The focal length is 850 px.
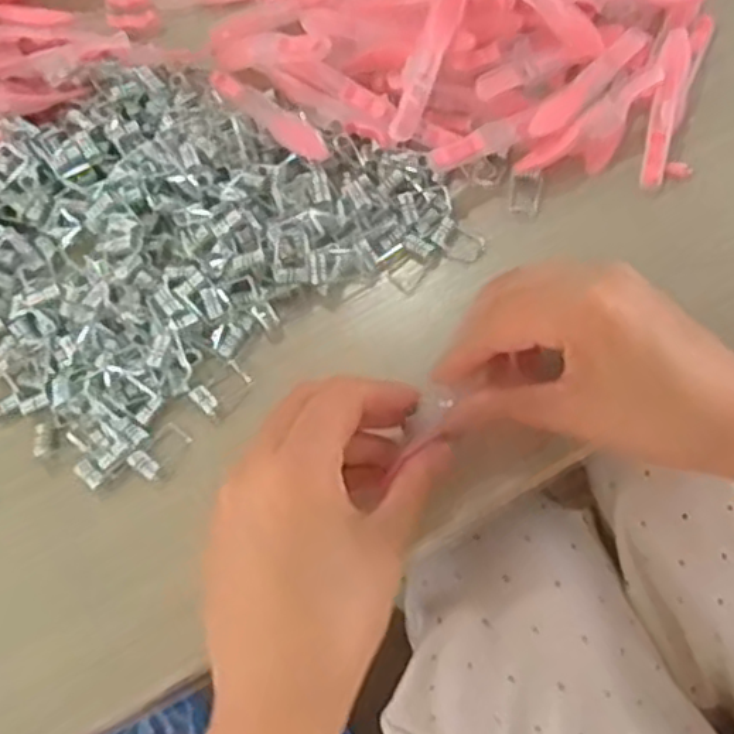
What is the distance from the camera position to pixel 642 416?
28.5 centimetres

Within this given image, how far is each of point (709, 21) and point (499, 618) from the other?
30.1cm

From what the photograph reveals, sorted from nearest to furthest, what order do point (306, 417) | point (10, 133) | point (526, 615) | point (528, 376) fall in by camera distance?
point (306, 417), point (528, 376), point (526, 615), point (10, 133)

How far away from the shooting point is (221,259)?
1.264 ft

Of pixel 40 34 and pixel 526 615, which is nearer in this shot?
pixel 526 615

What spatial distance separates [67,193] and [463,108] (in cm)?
18.6

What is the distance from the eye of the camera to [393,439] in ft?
1.128

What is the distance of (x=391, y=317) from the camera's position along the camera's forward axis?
1.252 feet

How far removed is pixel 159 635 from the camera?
1.181 ft

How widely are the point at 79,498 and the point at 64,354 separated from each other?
6.1 cm

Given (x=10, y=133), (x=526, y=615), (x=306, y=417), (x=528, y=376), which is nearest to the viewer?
(x=306, y=417)

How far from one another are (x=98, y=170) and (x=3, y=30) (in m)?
0.088

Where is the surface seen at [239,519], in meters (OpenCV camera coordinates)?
(-0.037, 0.048, 0.285)

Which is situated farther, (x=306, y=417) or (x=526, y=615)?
(x=526, y=615)

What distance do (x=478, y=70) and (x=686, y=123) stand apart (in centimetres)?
10.1

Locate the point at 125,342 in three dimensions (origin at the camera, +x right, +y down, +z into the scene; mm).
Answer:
(-98, -11, 387)

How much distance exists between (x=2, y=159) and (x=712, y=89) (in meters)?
0.330

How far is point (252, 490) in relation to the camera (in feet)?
0.938

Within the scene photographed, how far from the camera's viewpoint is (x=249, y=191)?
15.57 inches

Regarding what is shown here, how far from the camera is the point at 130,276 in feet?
1.270

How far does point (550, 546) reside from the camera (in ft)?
1.253

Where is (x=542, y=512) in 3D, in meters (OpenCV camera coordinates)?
(0.085, 0.069, 0.396)
